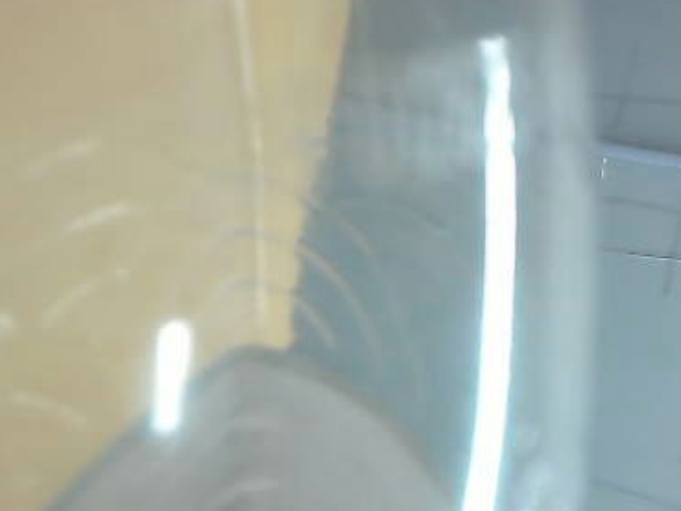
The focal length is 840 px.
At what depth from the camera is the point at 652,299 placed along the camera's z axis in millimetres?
1562

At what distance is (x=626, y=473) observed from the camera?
1.575 m

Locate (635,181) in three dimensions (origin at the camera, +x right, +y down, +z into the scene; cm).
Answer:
(53.4, -13.2, 156.5)

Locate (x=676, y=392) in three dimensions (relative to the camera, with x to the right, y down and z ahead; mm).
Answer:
(613, 251, 1554)

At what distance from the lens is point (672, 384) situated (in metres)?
1.556

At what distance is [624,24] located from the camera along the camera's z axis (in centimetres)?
156.1

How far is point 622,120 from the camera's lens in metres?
1.571

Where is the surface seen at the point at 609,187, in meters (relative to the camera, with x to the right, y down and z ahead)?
(0.492, -0.123, 1.576)

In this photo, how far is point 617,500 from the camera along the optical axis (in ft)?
5.185

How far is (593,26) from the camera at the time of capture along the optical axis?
61.94 inches

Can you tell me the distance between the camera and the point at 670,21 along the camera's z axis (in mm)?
1542

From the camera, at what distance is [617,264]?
157.5 centimetres
